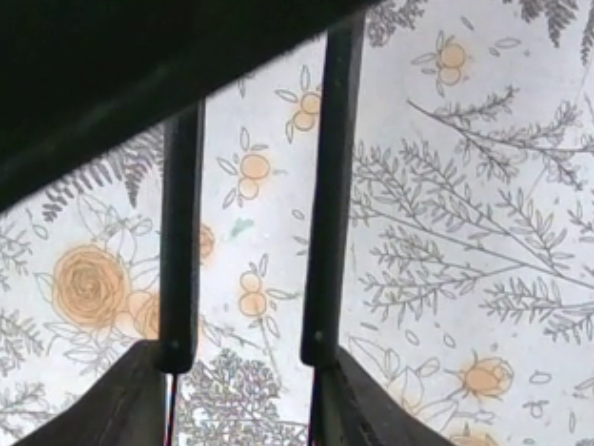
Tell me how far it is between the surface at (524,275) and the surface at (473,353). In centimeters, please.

3.9cm.

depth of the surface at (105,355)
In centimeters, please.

38.5cm.

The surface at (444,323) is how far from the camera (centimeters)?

35.1cm.

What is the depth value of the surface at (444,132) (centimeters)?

34.6cm.

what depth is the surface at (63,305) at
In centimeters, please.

38.8cm.

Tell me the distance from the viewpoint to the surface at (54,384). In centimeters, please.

39.2cm.

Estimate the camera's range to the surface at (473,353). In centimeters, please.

35.0cm.

